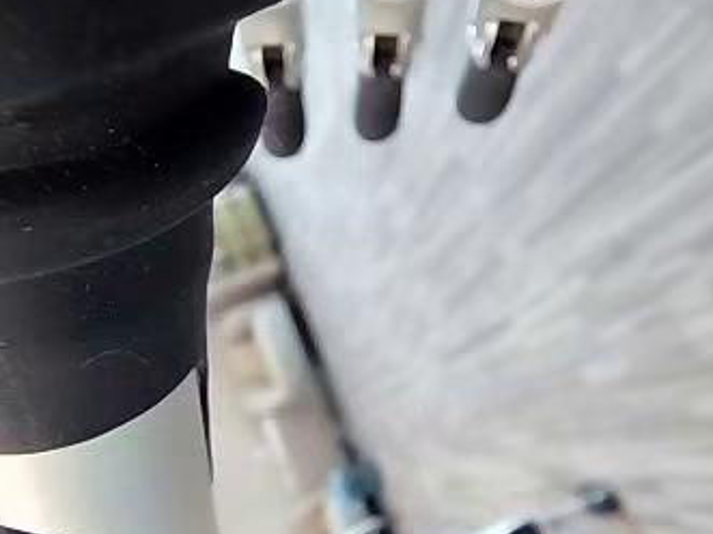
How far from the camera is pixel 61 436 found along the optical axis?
0.077 metres

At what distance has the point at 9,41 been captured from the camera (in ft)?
0.158

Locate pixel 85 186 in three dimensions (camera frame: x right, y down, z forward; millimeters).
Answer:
(-24, -7, 57)

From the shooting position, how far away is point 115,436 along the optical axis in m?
0.080

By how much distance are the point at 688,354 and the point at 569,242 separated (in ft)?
1.010

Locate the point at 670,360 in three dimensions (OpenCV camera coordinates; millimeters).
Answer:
(565, 166, 1225)

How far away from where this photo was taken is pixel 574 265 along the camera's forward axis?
139.3 centimetres

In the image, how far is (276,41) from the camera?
15.3 cm

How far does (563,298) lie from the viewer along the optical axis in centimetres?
147.7

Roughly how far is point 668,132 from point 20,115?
3.620ft

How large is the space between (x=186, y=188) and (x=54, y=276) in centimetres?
1.7

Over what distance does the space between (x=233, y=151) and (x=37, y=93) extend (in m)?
0.021

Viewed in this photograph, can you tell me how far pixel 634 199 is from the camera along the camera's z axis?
3.750 ft

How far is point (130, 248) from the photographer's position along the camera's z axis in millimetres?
67

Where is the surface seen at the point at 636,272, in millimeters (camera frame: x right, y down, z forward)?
(508, 7, 1218)

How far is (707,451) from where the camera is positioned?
123.3 centimetres
